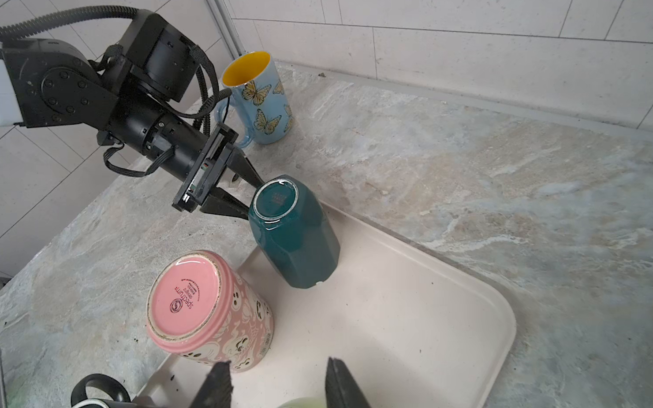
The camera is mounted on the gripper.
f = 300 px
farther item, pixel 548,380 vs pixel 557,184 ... Pixel 557,184
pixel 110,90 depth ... 10 inches
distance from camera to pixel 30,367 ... 14 inches
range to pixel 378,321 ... 12 inches
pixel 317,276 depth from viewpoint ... 13 inches
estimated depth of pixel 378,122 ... 19 inches
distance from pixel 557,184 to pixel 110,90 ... 18 inches
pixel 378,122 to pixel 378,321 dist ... 11 inches
